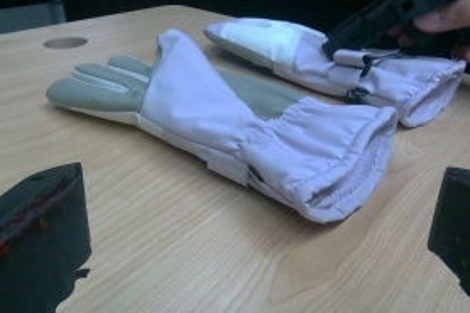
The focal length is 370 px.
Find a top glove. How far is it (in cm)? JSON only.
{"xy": [381, 78], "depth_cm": 29.3}
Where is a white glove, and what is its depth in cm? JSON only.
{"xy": [308, 154], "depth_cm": 19.2}
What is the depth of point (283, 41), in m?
0.359
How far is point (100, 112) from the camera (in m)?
0.261
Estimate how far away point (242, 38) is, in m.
0.374
